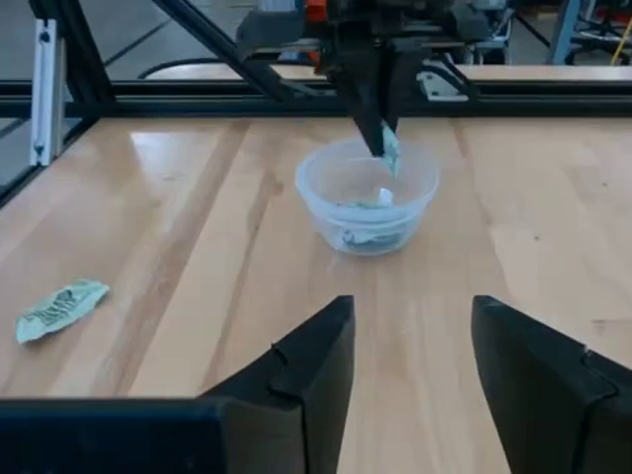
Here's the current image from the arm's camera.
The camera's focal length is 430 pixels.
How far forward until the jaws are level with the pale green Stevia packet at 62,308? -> approx. 5.7 inches
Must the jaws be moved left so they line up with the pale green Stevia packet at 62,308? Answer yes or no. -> yes
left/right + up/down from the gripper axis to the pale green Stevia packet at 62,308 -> left: 8.3 inches, then down: 3.3 inches
